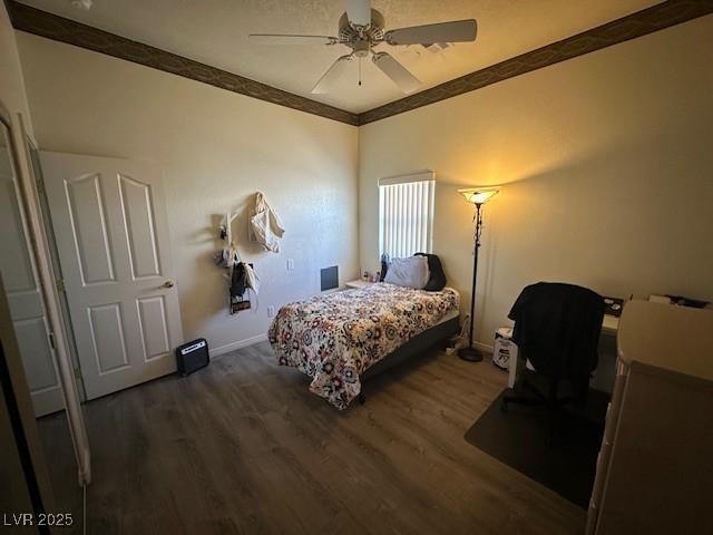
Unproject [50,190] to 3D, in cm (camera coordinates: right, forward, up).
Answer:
(-237, 221, 60)

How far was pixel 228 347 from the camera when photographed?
3404 millimetres

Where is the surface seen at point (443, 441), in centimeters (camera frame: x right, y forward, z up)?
(63, 204, -125)

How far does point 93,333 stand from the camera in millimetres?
2482

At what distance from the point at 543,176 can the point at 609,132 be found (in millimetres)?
556

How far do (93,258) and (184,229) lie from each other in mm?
769

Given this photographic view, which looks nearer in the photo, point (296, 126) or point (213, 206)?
point (213, 206)

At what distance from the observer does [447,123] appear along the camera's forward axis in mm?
3396

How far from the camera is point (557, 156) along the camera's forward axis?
2.68 m

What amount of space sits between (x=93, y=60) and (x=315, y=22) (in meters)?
1.88

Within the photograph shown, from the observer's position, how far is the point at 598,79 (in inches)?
94.7

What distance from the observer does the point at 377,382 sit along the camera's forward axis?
2785 mm

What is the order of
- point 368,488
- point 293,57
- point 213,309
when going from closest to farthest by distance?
point 368,488 < point 293,57 < point 213,309

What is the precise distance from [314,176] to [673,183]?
11.7ft

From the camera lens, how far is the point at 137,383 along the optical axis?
2730 mm

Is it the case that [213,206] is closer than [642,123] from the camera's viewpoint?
No

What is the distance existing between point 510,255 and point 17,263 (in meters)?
3.74

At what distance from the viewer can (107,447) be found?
2004 mm

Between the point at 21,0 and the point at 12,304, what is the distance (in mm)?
2340

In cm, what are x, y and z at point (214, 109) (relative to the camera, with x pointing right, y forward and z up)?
(-152, 305, 168)

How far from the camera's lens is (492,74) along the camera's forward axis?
296 centimetres

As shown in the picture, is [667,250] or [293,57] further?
[293,57]

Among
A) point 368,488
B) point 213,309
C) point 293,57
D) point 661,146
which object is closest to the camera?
point 368,488
